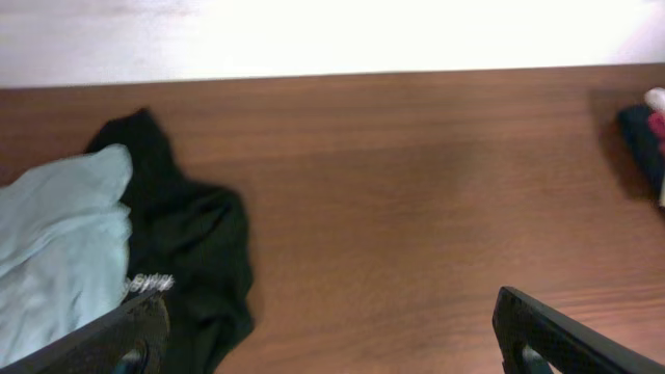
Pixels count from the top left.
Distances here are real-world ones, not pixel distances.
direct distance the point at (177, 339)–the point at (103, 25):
39.4 cm
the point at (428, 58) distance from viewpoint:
56.1 cm
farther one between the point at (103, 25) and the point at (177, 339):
the point at (103, 25)
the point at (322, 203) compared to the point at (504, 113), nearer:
the point at (322, 203)
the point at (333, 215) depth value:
45.0 cm
